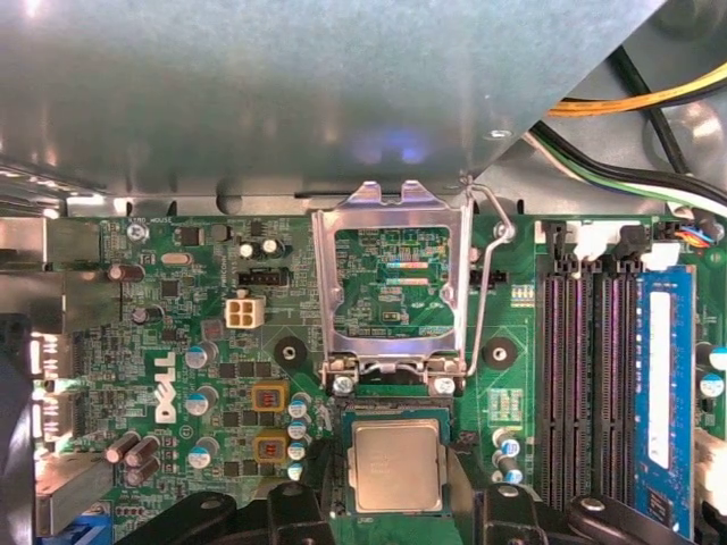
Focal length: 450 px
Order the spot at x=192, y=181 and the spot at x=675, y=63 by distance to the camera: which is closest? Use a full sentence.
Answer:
Of the spot at x=192, y=181 and the spot at x=675, y=63, the lower depth value goes to the spot at x=192, y=181.
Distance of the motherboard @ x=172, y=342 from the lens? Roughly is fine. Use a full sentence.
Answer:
In this image, the depth of the motherboard @ x=172, y=342 is roughly 16cm.
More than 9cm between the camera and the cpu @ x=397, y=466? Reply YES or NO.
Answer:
YES
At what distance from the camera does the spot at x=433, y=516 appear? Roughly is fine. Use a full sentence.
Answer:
Along the camera's viewing axis, the spot at x=433, y=516 is 16cm out.
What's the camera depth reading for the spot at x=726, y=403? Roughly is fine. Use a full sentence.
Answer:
The distance from the camera to the spot at x=726, y=403 comes out to 16cm.
